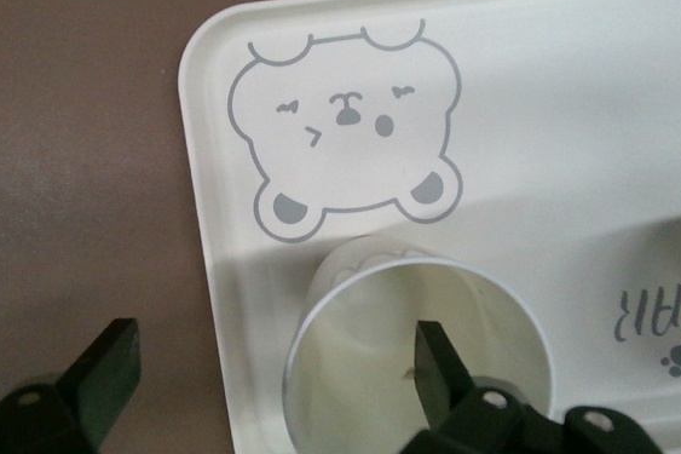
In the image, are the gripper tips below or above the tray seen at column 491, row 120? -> Below
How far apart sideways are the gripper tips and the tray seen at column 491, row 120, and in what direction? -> 9.4 centimetres to the right
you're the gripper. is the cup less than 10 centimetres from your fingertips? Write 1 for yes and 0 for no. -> 1
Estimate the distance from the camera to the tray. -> Approx. 21.0 centimetres
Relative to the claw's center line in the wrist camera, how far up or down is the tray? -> 8.0 centimetres up
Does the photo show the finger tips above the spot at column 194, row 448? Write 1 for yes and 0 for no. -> 1
